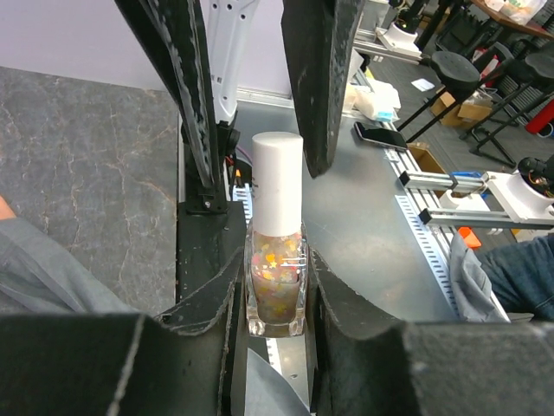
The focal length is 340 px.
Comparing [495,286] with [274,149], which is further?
[495,286]

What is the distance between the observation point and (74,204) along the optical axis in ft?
1.68

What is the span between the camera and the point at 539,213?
2.616 ft

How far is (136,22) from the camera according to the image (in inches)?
4.41

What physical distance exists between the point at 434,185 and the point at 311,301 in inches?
30.92

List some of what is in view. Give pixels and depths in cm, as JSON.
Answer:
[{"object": "white cap", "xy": [277, 182], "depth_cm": 9.9}]

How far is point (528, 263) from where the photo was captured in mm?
873

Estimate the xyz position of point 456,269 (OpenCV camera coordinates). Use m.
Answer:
(0.329, 0.115, 0.634)

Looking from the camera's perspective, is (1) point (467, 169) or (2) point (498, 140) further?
(2) point (498, 140)

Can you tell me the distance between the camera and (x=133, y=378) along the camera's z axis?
0.126 feet

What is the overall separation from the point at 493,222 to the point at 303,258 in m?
0.83

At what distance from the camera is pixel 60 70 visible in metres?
0.71

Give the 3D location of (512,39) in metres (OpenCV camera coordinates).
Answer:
(2.005, -1.471, 2.910)

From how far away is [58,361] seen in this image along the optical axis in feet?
0.10

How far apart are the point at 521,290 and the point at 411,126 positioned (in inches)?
76.01

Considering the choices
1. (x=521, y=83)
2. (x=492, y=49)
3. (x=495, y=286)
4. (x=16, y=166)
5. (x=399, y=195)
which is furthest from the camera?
(x=521, y=83)

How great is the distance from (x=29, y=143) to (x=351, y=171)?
2.019 feet

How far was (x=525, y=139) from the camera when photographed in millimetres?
3237
